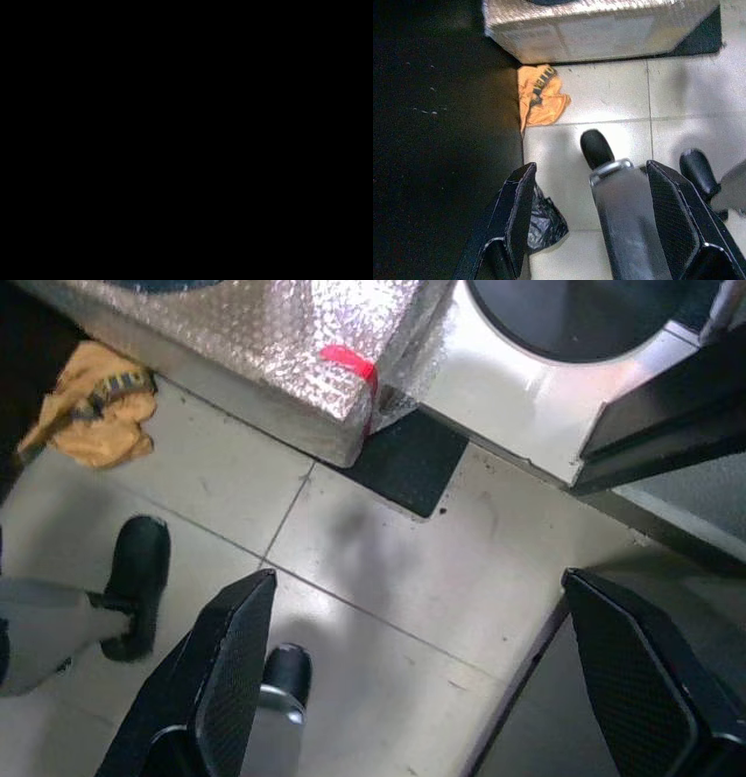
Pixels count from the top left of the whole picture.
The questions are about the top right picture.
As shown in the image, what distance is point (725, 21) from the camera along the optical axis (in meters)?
0.599

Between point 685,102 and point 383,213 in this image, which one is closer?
point 383,213

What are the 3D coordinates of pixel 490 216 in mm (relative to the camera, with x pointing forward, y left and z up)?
(76, 23, -24)

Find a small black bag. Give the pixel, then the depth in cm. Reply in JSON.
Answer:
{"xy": [542, 220], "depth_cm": 62.5}

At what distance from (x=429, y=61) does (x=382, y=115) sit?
93 millimetres

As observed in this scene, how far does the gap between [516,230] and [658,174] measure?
0.202 ft

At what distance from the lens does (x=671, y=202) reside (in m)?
0.086

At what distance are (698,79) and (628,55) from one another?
201 millimetres

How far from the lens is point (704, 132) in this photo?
61.0 centimetres

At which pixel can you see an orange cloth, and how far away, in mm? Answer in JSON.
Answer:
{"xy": [541, 102], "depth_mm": 628}

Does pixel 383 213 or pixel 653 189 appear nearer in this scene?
pixel 653 189

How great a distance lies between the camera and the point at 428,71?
0.846 ft

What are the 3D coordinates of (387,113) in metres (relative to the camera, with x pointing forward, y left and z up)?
(0.202, 0.149, 0.023)

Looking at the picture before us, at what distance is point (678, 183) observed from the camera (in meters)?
0.086

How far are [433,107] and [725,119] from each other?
66.1 cm

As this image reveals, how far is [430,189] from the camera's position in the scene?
254mm

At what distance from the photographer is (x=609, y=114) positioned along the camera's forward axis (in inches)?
24.80

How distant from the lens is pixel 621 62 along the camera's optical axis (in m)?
0.624

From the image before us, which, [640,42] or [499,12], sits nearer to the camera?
[499,12]
